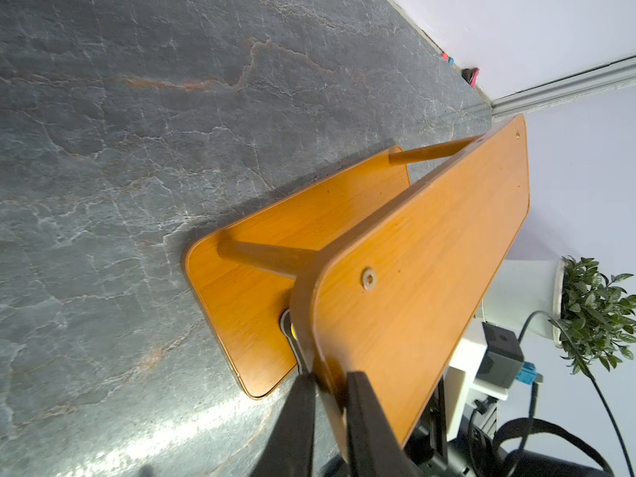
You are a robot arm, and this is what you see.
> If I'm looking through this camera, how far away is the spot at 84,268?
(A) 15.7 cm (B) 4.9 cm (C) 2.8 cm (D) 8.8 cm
(A)
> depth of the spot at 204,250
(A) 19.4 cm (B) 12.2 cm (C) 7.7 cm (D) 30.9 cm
(A)
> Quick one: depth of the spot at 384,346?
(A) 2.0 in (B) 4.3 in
(B)
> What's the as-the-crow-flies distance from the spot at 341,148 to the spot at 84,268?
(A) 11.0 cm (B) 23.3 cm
(B)
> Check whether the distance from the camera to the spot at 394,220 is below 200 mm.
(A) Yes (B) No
(A)
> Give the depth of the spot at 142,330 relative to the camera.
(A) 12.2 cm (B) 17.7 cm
(B)
